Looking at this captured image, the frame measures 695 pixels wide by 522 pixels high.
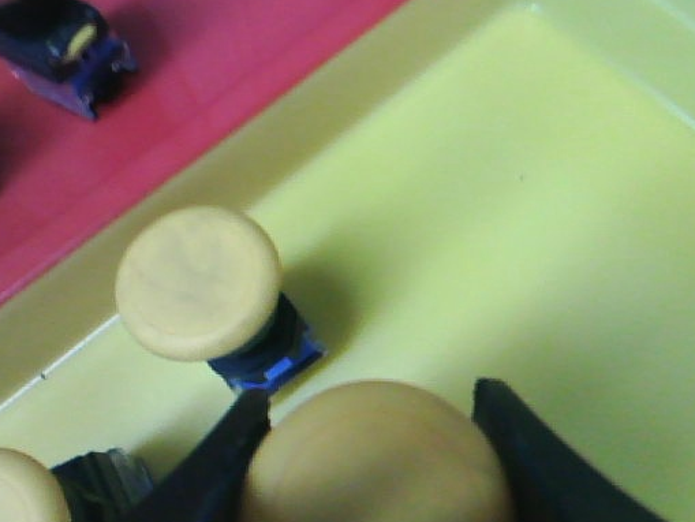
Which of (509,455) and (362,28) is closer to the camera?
(509,455)

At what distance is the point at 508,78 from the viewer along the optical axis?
0.828ft

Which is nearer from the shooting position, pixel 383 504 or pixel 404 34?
pixel 383 504

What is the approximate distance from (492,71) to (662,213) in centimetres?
8.2

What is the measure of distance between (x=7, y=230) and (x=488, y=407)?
210mm

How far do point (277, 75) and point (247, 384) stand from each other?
0.10m

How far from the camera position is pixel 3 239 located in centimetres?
24.9

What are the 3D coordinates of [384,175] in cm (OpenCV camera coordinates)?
(1.3, -3.1, 24.4)

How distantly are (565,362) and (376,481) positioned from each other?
0.14 m

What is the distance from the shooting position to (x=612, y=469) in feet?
0.65

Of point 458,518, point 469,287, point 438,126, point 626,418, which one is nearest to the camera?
point 458,518

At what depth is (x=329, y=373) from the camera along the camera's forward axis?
220 mm

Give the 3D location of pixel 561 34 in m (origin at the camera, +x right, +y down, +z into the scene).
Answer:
(0.082, -0.087, 0.257)

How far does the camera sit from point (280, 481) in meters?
0.09

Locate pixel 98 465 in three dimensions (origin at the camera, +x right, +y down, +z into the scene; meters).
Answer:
(-0.066, 0.055, 0.184)

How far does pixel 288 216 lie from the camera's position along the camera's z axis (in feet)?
0.79

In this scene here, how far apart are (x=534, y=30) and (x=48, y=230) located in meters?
0.19

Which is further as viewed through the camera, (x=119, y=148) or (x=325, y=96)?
(x=119, y=148)

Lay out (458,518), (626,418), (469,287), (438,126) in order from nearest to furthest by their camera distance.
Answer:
(458,518) < (626,418) < (469,287) < (438,126)

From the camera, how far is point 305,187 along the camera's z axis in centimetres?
24.5

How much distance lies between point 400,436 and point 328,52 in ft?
0.56

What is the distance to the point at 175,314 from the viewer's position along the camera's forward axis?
0.15 m

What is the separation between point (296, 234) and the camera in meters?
0.24
